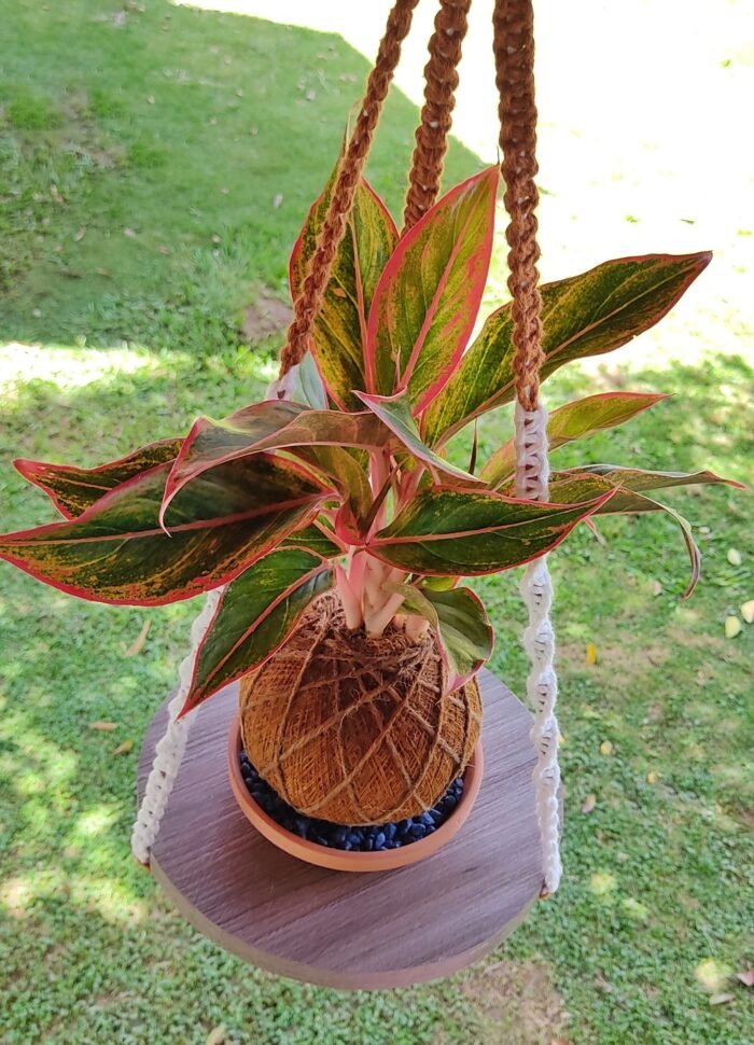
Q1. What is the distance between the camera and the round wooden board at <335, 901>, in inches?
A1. Estimated at 33.4 in.

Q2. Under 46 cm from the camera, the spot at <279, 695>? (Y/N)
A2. N

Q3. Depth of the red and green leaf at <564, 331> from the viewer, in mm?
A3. Somewhere near 797 mm.

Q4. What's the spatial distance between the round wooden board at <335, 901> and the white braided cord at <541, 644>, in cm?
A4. Approximately 20.7 cm.

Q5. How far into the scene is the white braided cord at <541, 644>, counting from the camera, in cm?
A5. About 78.2 cm.

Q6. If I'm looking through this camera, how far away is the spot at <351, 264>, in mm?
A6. Close to 814 mm.

